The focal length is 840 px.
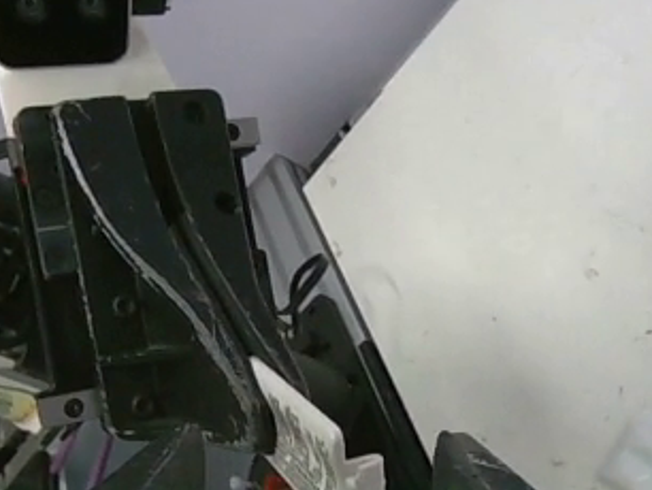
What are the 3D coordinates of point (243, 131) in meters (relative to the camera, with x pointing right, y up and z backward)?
(-0.027, 0.037, -0.286)

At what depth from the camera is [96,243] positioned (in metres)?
0.25

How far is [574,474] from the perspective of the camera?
40.1 cm

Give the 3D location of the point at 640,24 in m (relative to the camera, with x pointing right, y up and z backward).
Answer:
(0.183, 0.127, -0.503)

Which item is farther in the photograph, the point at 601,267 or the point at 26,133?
the point at 601,267

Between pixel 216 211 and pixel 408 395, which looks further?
pixel 408 395

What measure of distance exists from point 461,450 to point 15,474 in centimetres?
84.2

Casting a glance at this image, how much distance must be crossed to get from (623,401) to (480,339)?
0.347 feet

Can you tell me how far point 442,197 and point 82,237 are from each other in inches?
14.06

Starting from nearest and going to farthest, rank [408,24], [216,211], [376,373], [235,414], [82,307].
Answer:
[235,414] → [216,211] → [82,307] → [376,373] → [408,24]

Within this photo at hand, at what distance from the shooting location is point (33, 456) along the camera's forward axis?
0.84m

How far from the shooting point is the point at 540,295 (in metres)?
0.47

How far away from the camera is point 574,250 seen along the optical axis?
465 mm

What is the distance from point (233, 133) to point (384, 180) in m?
0.35

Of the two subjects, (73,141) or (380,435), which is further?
(380,435)

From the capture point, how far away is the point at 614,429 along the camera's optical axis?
395 mm

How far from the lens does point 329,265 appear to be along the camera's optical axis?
0.63 meters

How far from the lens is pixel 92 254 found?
0.814 feet

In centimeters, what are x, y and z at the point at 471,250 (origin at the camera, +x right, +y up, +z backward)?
(9.1, -0.4, -52.6)

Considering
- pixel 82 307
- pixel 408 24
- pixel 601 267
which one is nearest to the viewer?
pixel 82 307

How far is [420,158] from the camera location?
60.9 cm

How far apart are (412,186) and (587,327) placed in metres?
0.20

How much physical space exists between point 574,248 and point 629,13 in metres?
0.15
